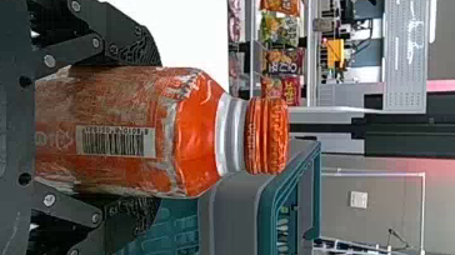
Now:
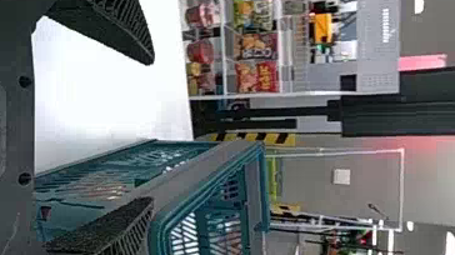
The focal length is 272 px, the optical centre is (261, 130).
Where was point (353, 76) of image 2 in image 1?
[379, 95]
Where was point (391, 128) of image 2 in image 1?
[417, 149]
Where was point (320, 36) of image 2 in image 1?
[333, 61]
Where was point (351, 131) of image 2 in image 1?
[375, 151]
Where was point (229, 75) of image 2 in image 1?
[254, 88]
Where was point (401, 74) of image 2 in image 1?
[428, 95]
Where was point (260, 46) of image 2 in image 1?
[286, 61]
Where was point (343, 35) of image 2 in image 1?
[353, 61]
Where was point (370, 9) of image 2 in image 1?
[398, 29]
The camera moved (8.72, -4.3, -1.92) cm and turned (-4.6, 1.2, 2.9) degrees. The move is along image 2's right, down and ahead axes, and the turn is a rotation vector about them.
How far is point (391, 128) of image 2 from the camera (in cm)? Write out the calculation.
Match in image 1: (417, 149)
Lens distortion: small
Without the rotation = (417, 149) rotated by (4.6, -1.2, -2.9) degrees = (410, 119)
Disparity in x = 410 − 391 = 19 px
Pixels from centre = 410 − 261 = 149 px
Depth = (focal length × move right − pixels from centre × move ahead) / disparity = (272 × 8.72 − 149 × (-1.92)) / 19 = (2371.84 − (-286.08)) / 19 = 2657.92 / 19 = 139.9 cm
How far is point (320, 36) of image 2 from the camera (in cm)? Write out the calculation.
Match in image 1: (333, 61)
Lens distortion: small
Without the rotation = (333, 61) rotated by (4.6, -1.2, -2.9) degrees = (324, 34)
Disparity in x = 324 − 320 = 4 px, too small to triangulate
Estimated depth ≈ 710.2 cm
